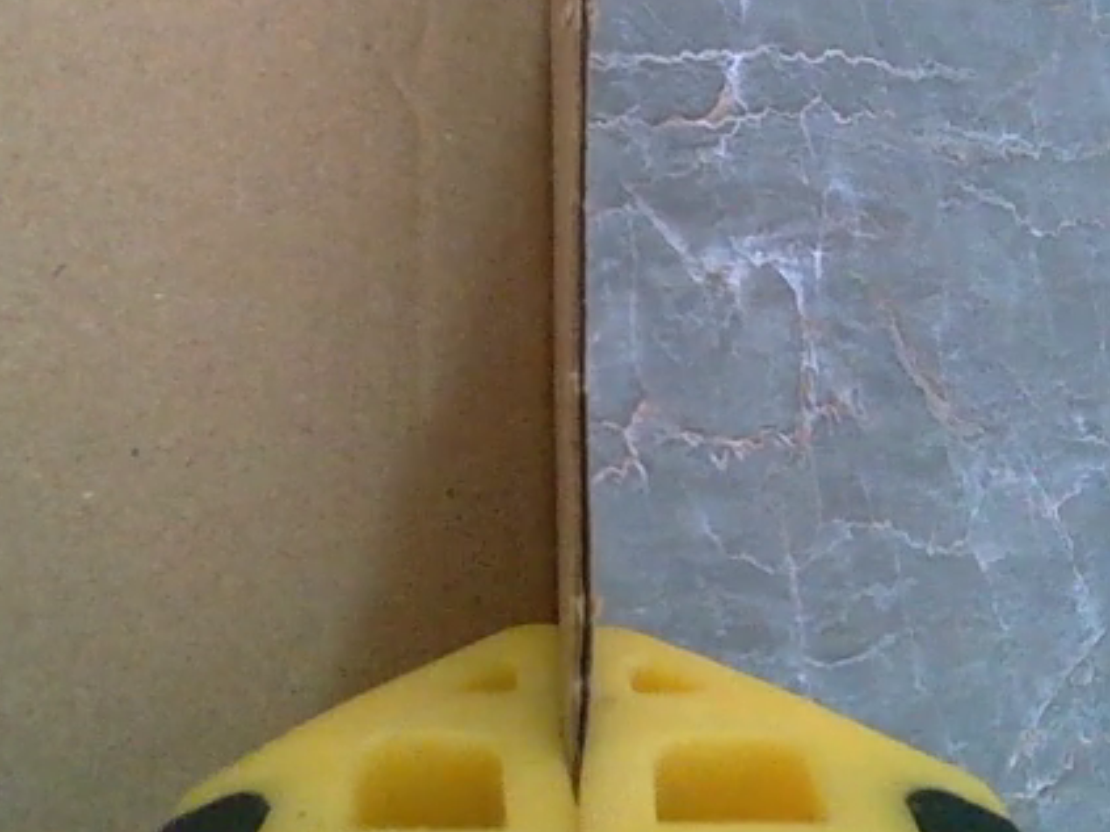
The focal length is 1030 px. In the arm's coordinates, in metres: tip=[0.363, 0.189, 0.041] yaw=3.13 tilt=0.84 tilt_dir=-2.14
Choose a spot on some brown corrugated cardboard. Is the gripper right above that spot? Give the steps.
Brown corrugated cardboard: pixel (140, 245)
Going straight down, the gripper lands at: (464, 649)
Offset right in the image ≈ -0.038 m
Offset up in the image ≈ 0.041 m
Image right, in the arm's axes = (cos(yaw), sin(yaw)) = (cos(3.13), sin(3.13)) = (-1.000, 0.012)
Image up, in the arm's axes = (-sin(yaw), cos(yaw)) = (-0.012, -1.000)
Move = offset right · image right + offset up · image up = -0.038 · (-1.000, 0.012) + 0.041 · (-0.012, -1.000) = (0.038, -0.041) m
Target = tip + move = (0.363, 0.189) + (0.038, -0.041) = (0.401, 0.148) m
Distance to move = √(0.038² + (-0.041)²) = 0.056 m
Lined up (within 0.02 m)? 0.056 ≥ 0.02, so no
